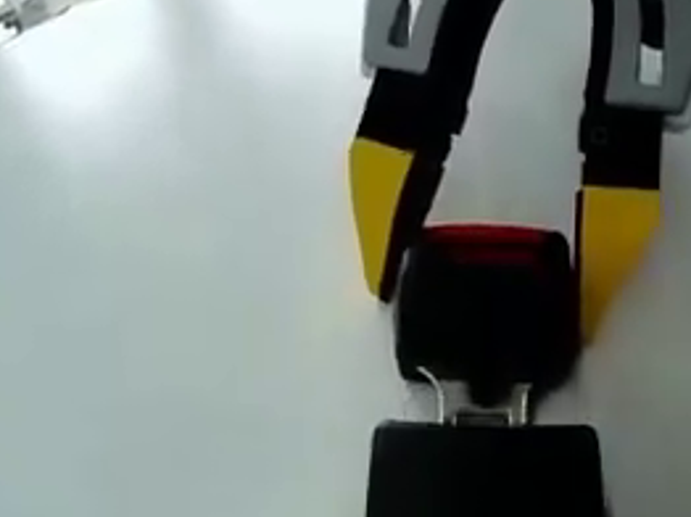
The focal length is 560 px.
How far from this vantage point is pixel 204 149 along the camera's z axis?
0.265m

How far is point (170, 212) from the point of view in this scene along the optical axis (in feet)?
0.772

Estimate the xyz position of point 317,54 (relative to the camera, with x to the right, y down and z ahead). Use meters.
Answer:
(-0.021, -0.120, 0.313)

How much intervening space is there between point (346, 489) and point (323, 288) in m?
0.070

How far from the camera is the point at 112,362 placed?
0.186 m

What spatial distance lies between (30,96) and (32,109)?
0.125 ft

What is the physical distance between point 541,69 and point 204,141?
6.77 inches

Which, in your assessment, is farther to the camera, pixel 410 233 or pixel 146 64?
pixel 146 64

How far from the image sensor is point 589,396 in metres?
0.142

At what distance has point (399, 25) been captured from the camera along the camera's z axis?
0.158 metres

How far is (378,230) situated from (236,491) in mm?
86

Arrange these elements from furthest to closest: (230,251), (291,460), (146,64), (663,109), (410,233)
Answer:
(146,64) > (230,251) > (410,233) > (291,460) > (663,109)

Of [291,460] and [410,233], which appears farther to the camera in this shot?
[410,233]

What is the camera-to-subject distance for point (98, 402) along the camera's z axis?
0.578 ft

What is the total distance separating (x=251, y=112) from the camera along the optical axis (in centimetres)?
27.8

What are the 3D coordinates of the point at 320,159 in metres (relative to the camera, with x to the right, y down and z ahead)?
(-0.012, -0.042, 0.238)

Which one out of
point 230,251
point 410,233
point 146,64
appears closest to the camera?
point 410,233

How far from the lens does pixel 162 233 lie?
22.7cm

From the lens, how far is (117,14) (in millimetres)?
494

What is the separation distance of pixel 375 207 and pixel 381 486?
8.5 cm

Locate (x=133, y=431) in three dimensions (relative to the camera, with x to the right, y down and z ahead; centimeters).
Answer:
(-7.1, 5.1, 16.5)

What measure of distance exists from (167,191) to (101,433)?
117 millimetres

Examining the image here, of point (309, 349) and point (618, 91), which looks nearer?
point (618, 91)
